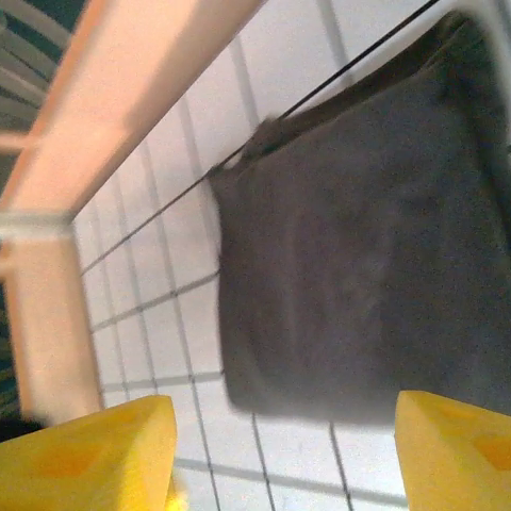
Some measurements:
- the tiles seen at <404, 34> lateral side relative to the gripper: Right.
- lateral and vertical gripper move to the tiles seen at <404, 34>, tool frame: Right 8 centimeters and up 8 centimeters.
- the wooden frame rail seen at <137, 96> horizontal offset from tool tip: Left 15 centimeters.
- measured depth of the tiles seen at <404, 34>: 26 centimeters.
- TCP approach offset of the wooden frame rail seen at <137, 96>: 42 centimeters.
